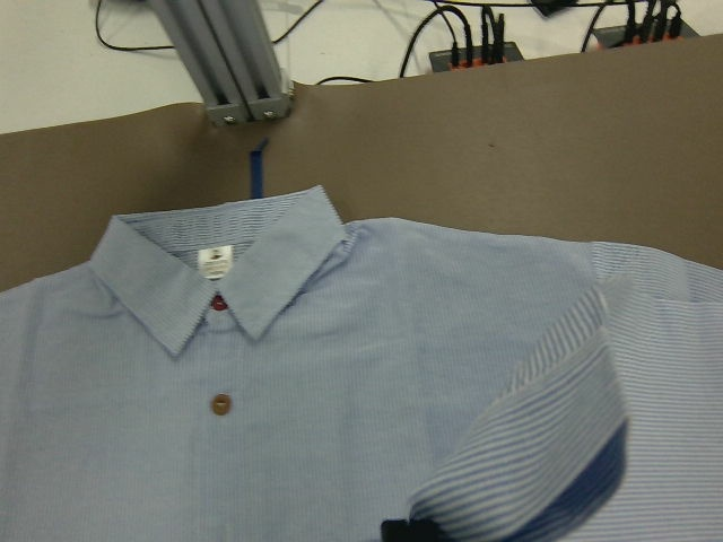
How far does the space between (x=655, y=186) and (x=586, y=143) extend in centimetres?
6.1

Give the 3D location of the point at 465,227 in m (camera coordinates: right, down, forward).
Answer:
(0.078, -0.032, 0.395)

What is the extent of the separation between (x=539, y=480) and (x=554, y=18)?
2.051 ft

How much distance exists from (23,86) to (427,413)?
0.662 metres

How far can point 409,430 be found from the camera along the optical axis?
1.090 feet

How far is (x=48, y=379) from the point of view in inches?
14.66

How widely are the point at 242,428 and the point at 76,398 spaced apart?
12.3 centimetres

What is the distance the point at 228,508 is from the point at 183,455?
0.046m

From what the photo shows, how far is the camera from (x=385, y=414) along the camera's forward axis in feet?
1.109

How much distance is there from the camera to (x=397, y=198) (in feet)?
1.350

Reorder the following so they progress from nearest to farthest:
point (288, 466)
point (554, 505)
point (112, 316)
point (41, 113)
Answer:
point (554, 505), point (288, 466), point (112, 316), point (41, 113)

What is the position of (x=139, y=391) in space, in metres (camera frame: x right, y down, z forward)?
(-0.155, 0.085, 0.362)

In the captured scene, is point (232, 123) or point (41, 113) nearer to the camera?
point (232, 123)

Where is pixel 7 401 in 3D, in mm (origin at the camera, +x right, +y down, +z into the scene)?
(-251, 94, 368)

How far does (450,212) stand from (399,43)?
1.066 ft

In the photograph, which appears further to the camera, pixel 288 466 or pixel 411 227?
pixel 411 227

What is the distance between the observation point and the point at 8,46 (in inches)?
27.51

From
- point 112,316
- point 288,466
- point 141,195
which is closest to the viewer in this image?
point 288,466

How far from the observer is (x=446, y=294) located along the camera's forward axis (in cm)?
37.2

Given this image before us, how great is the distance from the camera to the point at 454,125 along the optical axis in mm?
437

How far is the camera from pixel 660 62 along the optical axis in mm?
446

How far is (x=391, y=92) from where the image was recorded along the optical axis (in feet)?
1.500

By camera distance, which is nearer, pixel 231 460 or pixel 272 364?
pixel 231 460
